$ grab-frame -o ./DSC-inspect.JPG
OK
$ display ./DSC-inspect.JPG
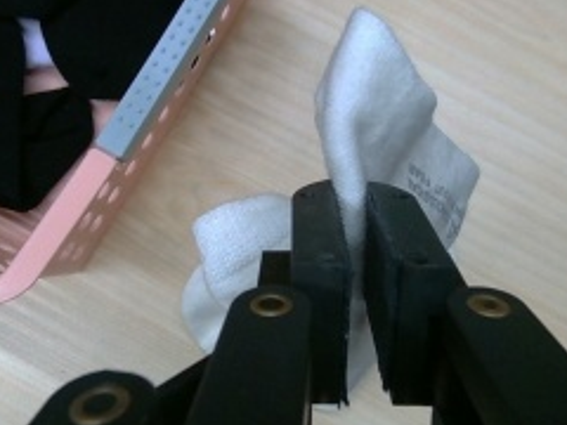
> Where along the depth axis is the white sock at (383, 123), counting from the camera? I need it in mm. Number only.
131
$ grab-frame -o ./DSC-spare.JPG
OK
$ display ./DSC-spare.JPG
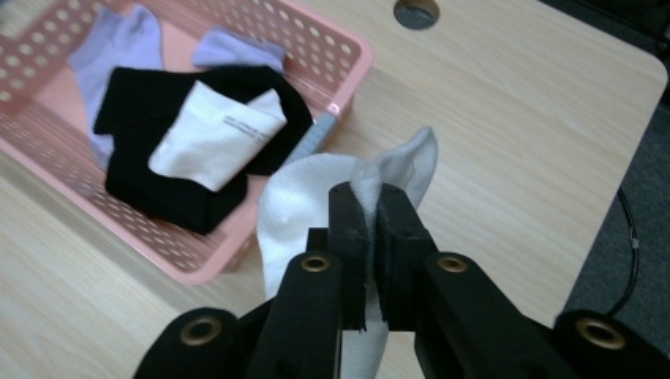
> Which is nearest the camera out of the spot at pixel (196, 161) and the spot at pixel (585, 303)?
spot at pixel (196, 161)
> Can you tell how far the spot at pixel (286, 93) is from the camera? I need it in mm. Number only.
306
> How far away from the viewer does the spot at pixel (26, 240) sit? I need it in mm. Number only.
296
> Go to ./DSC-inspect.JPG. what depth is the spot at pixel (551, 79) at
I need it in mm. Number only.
274
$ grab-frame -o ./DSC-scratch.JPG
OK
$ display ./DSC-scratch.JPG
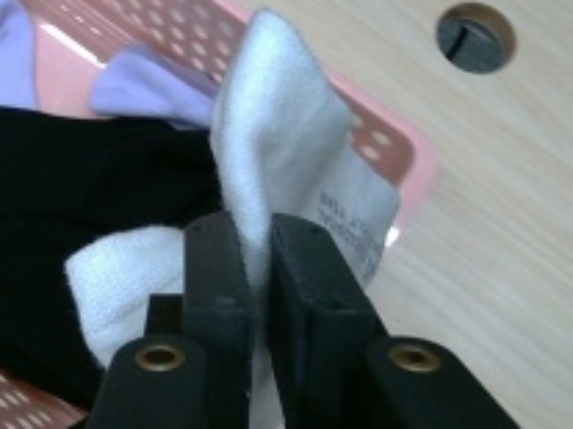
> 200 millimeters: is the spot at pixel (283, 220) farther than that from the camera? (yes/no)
no
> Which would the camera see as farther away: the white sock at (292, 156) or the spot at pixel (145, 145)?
spot at pixel (145, 145)
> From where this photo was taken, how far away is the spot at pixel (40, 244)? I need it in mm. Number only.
287
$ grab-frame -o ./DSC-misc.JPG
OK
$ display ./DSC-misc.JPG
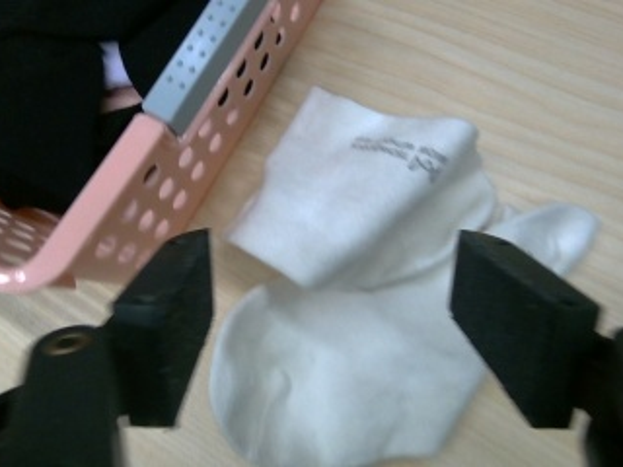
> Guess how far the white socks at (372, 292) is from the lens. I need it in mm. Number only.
187
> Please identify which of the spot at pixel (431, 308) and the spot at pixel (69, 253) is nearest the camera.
spot at pixel (69, 253)
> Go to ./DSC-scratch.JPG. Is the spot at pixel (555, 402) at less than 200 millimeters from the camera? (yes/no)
no
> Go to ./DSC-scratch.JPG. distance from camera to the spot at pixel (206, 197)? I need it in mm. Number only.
321
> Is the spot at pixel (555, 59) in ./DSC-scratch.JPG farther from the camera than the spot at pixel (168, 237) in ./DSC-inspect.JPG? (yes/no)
yes
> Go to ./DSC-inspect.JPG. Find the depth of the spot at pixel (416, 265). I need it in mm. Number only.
76
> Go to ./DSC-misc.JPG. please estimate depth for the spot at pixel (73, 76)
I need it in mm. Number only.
205
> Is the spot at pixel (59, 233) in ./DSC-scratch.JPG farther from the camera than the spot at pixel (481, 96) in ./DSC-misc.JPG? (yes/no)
yes
